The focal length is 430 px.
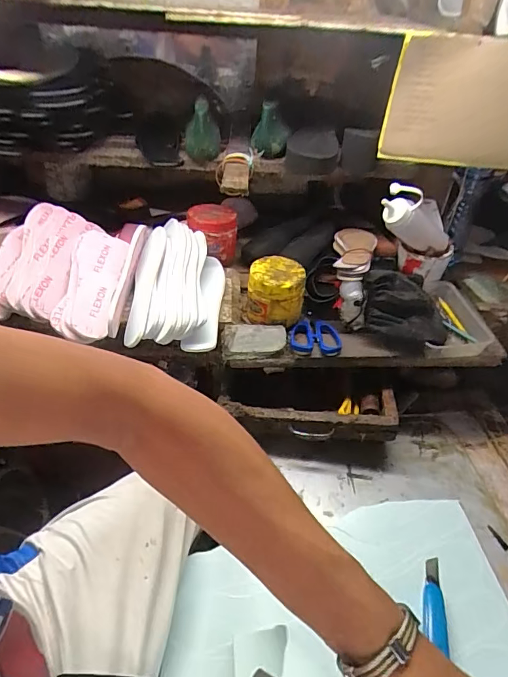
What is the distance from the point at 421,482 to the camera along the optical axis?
703 mm

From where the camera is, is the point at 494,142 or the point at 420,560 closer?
the point at 420,560

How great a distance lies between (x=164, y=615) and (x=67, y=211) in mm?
694

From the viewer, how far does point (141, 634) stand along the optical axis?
0.510 m

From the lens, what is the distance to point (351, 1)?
94.4cm

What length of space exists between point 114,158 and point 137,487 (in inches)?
22.97

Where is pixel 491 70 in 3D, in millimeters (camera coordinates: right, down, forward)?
(348, -392, 622)

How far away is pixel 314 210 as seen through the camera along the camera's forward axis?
3.099ft

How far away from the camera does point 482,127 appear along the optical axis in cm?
66.8

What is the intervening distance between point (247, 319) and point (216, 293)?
73mm

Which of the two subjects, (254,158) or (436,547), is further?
(254,158)

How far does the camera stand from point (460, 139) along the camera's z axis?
692 millimetres

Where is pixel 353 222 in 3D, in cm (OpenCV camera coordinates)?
(21.7, -25.3, 92.5)

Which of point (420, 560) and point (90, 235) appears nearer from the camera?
point (420, 560)

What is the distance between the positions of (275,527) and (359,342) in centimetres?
45.8

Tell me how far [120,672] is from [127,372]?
1.237 feet

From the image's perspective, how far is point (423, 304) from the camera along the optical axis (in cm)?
72.3

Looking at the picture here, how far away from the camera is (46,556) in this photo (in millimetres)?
534

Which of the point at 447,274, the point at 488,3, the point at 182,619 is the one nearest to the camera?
the point at 182,619

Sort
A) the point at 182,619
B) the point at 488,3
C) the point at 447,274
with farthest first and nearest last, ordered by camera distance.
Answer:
the point at 447,274
the point at 488,3
the point at 182,619

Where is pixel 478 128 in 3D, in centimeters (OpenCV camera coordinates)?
(35.5, -33.2, 67.2)

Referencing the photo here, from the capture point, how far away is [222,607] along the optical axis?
566 mm

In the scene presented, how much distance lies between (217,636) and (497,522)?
17.89 inches
